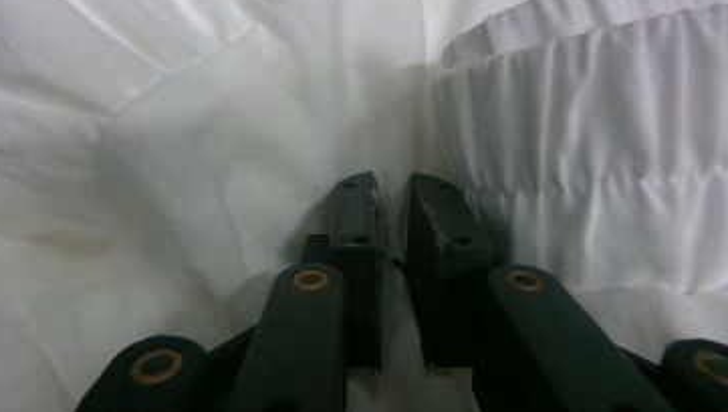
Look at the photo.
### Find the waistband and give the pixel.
(620, 108)

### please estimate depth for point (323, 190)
12.7 cm

